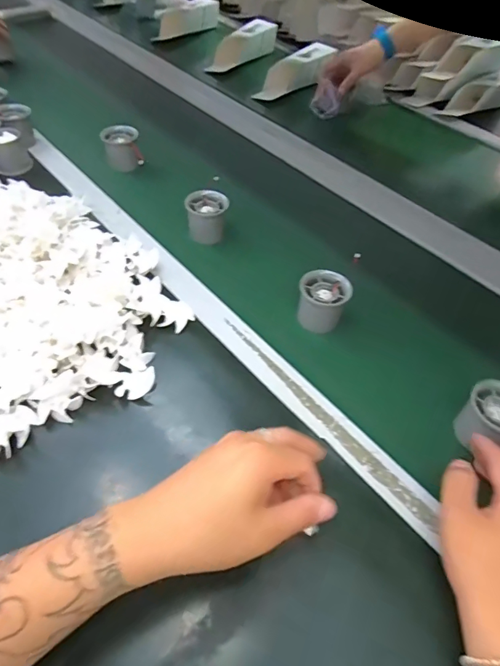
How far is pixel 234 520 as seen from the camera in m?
0.27

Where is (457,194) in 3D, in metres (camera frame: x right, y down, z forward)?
(0.469, -0.312, 0.968)

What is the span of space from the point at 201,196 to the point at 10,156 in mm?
336

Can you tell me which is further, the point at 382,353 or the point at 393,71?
the point at 393,71

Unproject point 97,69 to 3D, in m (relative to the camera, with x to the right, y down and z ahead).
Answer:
(-0.470, -0.813, 1.321)

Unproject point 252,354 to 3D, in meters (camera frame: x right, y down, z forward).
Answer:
(0.003, 0.024, 0.481)

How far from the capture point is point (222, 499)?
0.884ft

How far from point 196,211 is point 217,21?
899mm

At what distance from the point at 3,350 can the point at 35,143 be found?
46.9 cm

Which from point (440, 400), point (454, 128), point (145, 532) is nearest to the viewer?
point (145, 532)

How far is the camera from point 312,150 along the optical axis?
752 mm

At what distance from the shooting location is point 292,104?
951 millimetres

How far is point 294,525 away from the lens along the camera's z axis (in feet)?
0.94

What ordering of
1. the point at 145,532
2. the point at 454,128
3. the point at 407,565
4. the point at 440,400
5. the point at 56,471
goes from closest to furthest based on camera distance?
the point at 145,532 < the point at 407,565 < the point at 56,471 < the point at 440,400 < the point at 454,128

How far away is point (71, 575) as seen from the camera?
24.6cm

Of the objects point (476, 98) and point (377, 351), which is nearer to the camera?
point (377, 351)

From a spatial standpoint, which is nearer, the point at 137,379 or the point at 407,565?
the point at 407,565

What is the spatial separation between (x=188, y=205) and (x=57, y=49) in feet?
3.49

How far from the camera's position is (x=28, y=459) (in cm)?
41.0

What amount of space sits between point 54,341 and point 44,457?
113 mm

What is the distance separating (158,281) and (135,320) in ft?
0.24

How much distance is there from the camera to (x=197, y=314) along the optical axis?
0.51 meters

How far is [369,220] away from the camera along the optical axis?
59.2 centimetres
